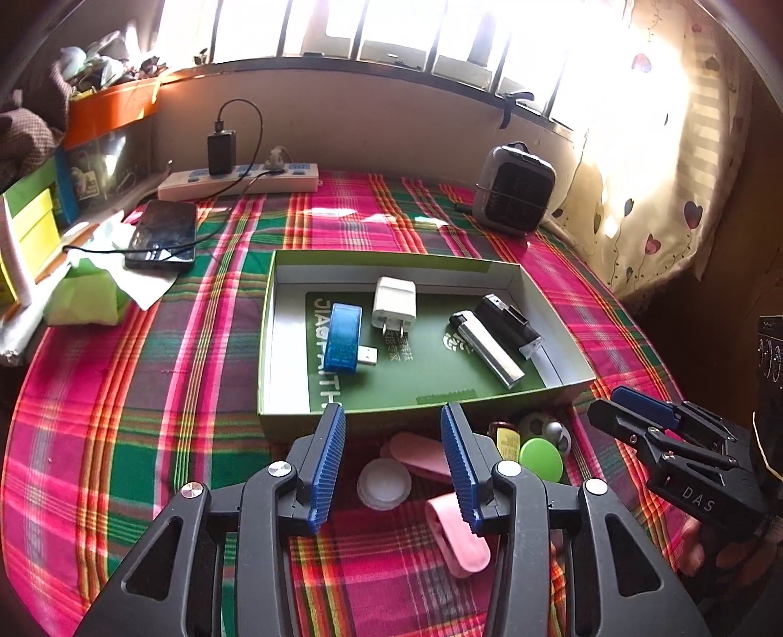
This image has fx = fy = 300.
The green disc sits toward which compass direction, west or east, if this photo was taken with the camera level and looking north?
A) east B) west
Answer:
A
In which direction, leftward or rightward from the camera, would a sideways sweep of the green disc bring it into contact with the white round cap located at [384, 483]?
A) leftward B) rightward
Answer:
A
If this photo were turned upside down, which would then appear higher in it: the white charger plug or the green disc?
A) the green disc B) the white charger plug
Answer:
A
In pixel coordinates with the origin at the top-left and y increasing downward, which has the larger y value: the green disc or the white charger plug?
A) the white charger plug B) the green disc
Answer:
B
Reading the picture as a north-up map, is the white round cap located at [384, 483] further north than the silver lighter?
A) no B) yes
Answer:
A
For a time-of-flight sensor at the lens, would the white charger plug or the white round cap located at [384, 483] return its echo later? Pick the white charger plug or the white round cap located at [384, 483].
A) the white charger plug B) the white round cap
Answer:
A
